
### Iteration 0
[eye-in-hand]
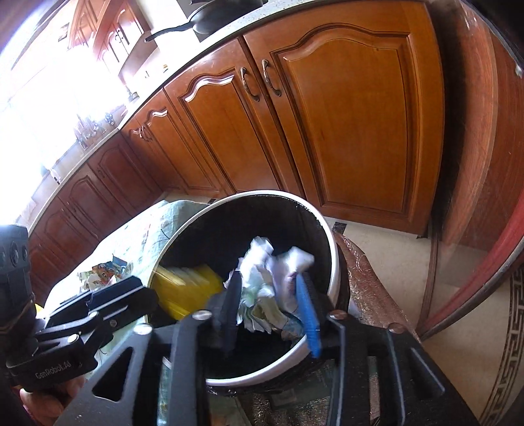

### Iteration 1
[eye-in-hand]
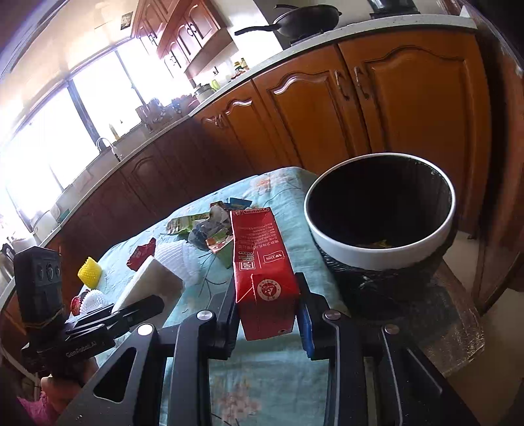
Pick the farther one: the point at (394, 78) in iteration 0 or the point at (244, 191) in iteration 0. point at (244, 191) in iteration 0
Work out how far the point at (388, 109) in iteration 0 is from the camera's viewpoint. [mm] 337
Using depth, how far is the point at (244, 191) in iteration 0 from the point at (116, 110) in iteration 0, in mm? 1567
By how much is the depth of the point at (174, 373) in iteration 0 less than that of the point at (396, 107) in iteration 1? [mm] 388
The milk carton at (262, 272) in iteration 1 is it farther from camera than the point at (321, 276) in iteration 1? no
